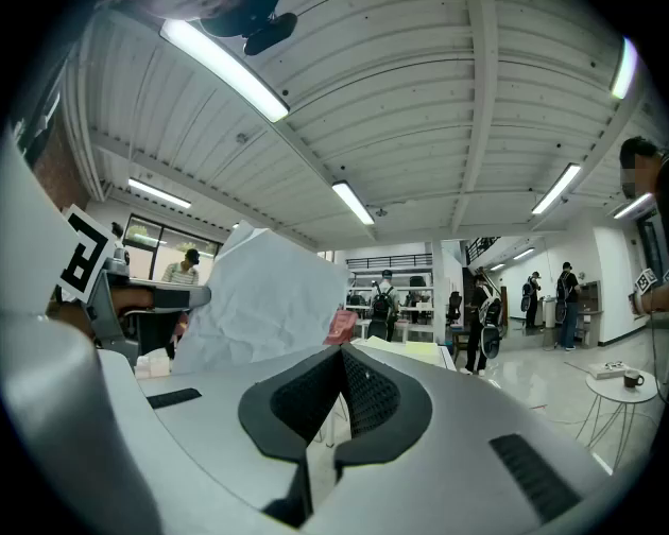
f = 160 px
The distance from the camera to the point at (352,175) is 2.14m.
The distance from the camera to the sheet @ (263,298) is 0.21m.
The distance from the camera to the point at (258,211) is 3.27m.
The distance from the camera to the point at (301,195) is 2.68m.
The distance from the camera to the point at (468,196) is 1.86m.
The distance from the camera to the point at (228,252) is 0.20m.
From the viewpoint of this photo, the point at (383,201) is 2.67m away.
